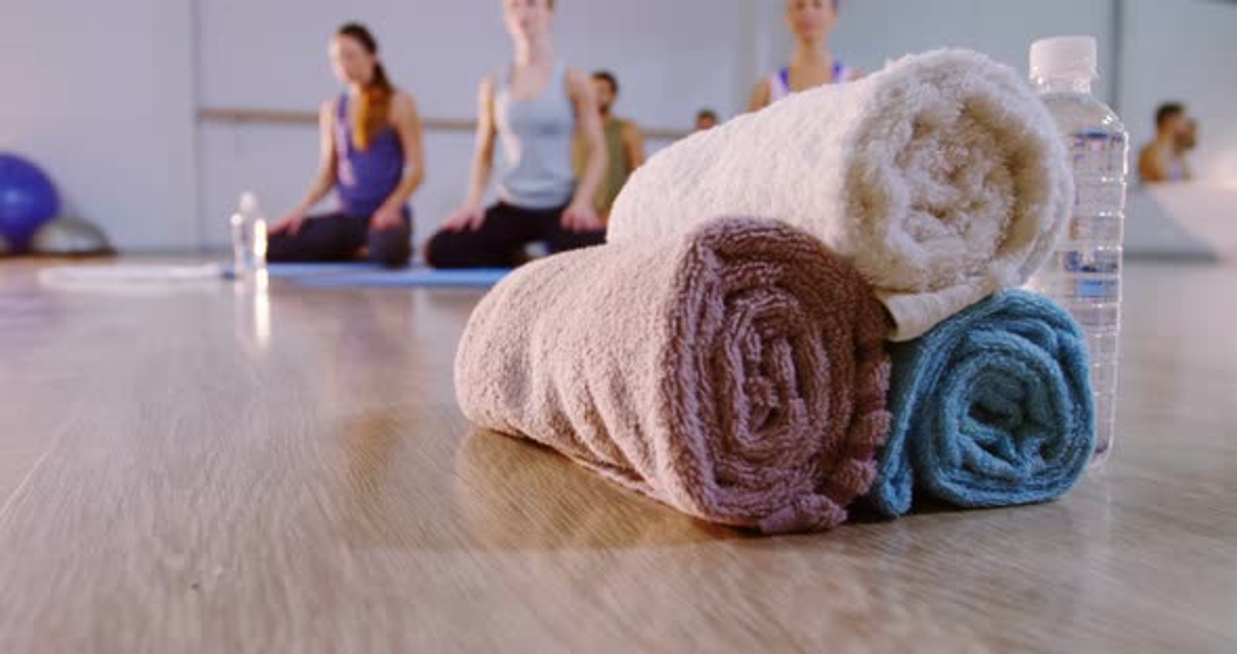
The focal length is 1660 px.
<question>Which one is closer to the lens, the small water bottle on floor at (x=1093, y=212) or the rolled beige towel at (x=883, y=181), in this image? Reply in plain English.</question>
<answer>The closer one is the rolled beige towel.</answer>
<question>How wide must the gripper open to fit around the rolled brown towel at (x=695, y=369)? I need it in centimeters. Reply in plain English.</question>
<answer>Probably around 14.0 centimeters.</answer>
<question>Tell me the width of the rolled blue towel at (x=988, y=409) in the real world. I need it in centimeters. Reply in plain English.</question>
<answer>About 10.8 centimeters, judging by the image.</answer>
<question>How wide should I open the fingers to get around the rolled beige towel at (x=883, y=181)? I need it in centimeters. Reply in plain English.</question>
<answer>Around 13.7 centimeters across.</answer>
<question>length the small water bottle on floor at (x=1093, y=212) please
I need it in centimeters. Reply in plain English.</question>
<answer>That's around 24.1 centimeters.</answer>
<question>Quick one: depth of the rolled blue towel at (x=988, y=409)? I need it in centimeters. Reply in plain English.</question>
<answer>Estimated at 86.9 centimeters.</answer>
